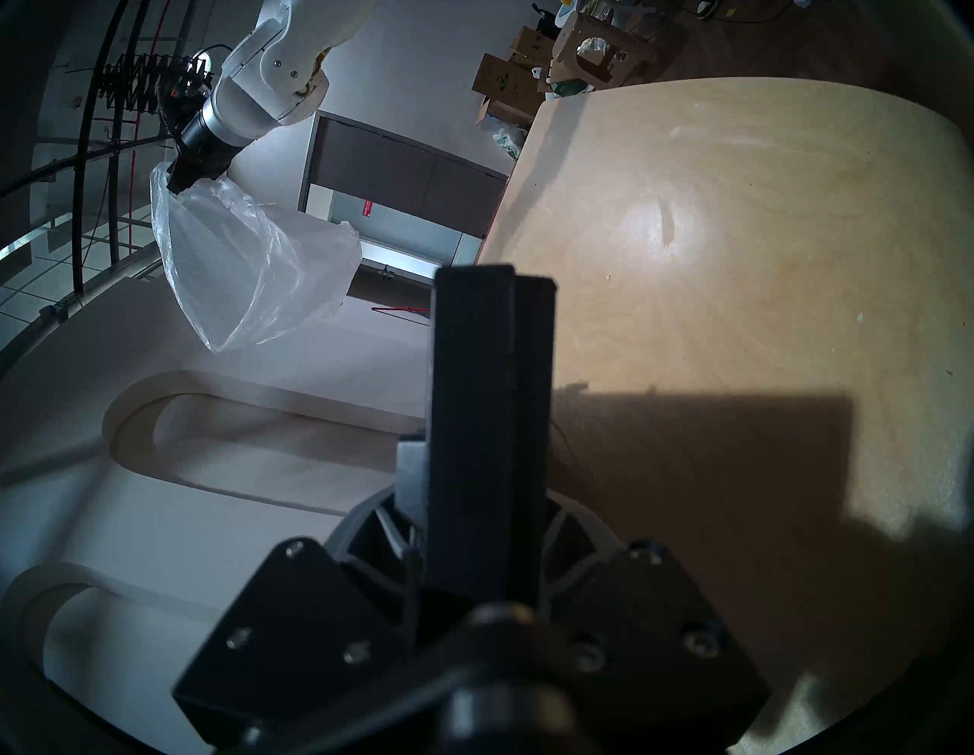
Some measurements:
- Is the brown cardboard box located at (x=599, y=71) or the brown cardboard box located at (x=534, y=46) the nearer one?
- The brown cardboard box located at (x=599, y=71)
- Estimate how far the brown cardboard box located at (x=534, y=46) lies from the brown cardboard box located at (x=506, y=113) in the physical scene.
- 60.9 cm
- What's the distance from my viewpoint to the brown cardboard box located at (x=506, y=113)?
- 312.5 cm
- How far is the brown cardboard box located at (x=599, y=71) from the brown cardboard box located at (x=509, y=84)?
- 128.0 cm
